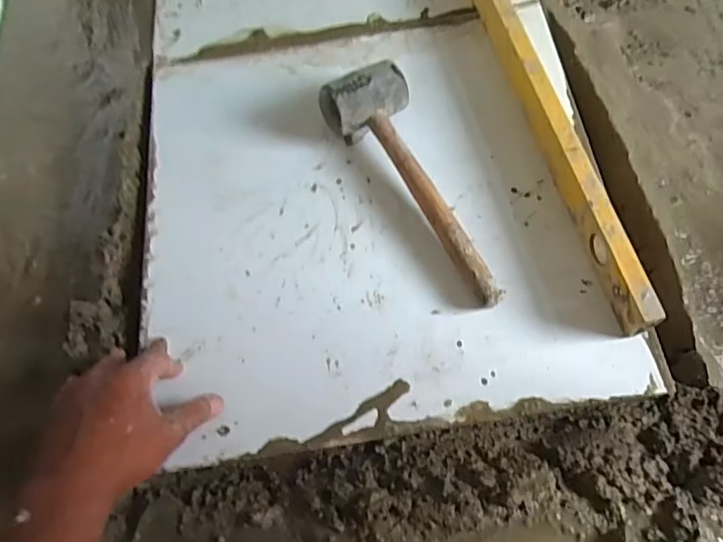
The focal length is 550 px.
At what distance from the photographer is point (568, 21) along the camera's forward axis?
0.684 m

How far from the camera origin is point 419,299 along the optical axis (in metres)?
0.545

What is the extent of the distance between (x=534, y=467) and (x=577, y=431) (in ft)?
0.196

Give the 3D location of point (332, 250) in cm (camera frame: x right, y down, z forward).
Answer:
(-2.8, -2.1, 57.8)

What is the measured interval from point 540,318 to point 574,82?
0.974 ft

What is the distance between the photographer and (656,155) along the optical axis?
0.595 meters

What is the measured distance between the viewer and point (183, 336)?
0.556 metres

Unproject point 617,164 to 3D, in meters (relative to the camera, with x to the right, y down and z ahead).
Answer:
(0.278, -0.116, 0.579)

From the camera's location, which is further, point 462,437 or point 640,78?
point 640,78

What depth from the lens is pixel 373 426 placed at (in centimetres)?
50.4

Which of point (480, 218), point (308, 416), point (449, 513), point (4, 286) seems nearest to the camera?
point (449, 513)

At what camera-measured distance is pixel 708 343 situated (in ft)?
1.644

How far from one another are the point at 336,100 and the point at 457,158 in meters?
0.146

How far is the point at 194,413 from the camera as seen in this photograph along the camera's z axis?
47.6 cm

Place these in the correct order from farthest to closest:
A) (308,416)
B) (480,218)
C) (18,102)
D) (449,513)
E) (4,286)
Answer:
(18,102)
(4,286)
(480,218)
(308,416)
(449,513)

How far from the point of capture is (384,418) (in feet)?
1.660

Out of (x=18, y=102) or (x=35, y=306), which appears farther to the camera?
(x=18, y=102)

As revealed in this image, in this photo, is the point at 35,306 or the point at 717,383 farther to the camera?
the point at 35,306

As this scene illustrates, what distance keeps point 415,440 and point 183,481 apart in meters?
0.218

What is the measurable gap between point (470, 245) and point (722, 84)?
1.345 feet

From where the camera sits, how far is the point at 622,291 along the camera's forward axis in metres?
0.486

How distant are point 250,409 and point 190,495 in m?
0.089

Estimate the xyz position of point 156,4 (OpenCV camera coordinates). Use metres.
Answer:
(-0.269, -0.353, 0.749)
